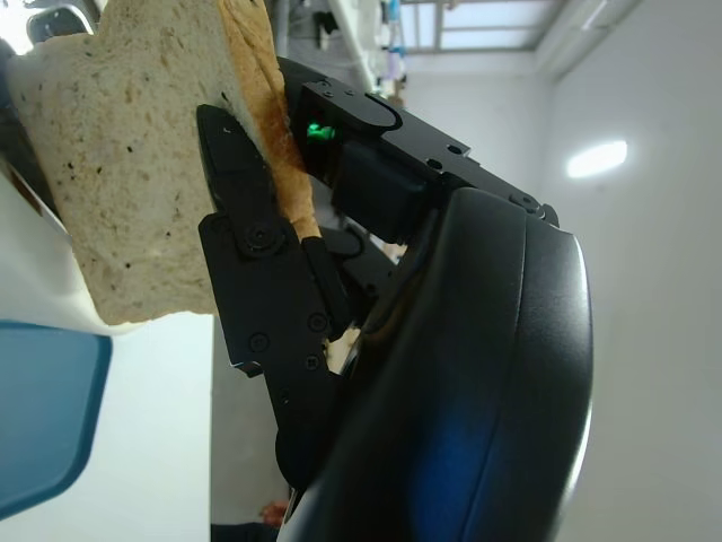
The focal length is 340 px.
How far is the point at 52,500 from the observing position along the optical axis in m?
0.322

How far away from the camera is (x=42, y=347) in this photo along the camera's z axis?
313 mm

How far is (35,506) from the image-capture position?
30.4cm

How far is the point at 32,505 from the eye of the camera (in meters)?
0.301

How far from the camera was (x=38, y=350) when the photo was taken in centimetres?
31.1

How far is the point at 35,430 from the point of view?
0.309 meters

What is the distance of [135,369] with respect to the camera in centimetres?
43.3
